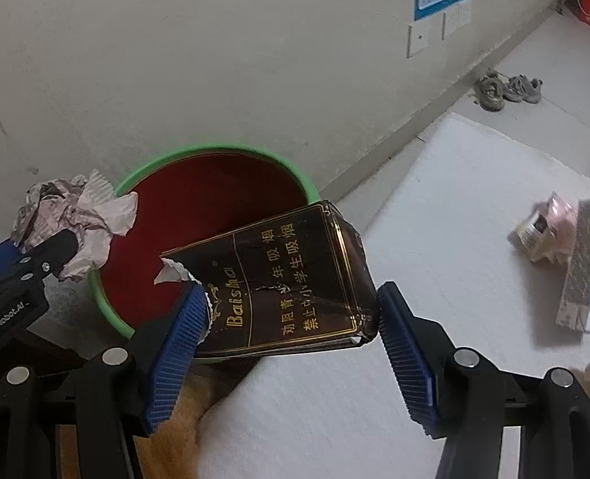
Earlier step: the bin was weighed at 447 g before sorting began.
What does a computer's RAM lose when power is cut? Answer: Its stored data
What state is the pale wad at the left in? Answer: It is crumpled up.
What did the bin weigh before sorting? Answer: The bin weighed 447 g before sorting began.
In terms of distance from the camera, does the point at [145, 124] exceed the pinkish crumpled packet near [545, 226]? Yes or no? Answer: Yes
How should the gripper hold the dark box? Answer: Grip it gently by its sides, since it is light and could crush or tear further.
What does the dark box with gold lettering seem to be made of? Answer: Thin printed cardboard
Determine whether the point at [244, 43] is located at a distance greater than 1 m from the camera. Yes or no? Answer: No
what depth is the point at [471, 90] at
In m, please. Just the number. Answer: 1.081
